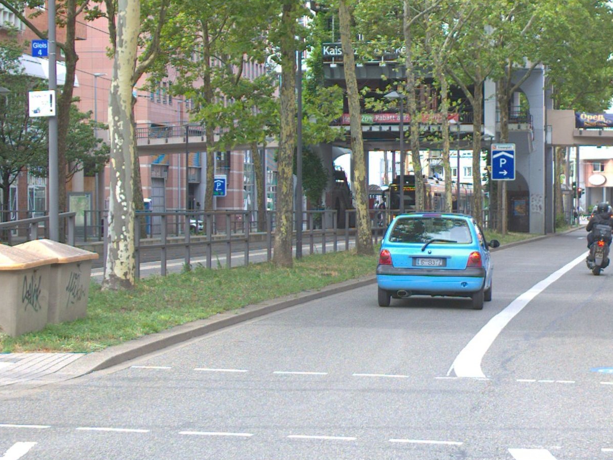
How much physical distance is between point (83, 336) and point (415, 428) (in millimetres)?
6409

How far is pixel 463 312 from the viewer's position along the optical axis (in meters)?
24.1

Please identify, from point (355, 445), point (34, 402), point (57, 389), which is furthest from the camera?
point (57, 389)

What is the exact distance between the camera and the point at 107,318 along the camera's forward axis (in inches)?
766

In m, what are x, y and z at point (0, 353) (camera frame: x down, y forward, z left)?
(1.15, 16.38, 2.87)

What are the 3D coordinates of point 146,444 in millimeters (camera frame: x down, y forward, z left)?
(1362, 11157, 1024)

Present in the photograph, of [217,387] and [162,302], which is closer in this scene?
[217,387]

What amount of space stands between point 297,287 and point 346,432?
600 inches

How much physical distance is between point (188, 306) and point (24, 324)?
4.79 metres

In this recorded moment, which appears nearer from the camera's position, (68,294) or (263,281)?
(68,294)

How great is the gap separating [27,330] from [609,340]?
22.1 ft

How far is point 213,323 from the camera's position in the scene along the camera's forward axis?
788 inches

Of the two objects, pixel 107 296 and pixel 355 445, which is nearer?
pixel 355 445

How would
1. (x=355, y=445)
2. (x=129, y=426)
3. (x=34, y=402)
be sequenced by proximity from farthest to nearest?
(x=34, y=402) > (x=129, y=426) > (x=355, y=445)

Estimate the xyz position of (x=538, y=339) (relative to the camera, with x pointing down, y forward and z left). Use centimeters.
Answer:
(125, 1991, -266)

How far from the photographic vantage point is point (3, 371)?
49.4 ft

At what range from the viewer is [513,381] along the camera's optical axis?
1519cm

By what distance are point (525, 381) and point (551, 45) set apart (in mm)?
63405

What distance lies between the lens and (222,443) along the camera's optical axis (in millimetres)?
11121

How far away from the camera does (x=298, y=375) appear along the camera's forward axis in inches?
607

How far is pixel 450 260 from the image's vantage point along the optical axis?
2452 centimetres

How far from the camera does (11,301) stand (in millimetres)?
17193

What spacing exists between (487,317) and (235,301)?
11.0ft
